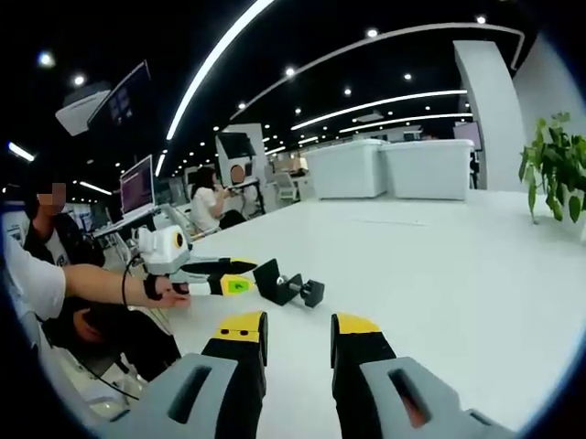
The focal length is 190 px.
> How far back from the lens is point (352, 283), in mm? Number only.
298
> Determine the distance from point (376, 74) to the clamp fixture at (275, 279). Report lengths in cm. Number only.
469.8
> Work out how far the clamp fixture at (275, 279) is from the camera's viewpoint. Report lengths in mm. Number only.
293
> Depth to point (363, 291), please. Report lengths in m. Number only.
0.274
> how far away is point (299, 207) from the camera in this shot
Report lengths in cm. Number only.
100.8
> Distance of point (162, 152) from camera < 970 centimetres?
Yep
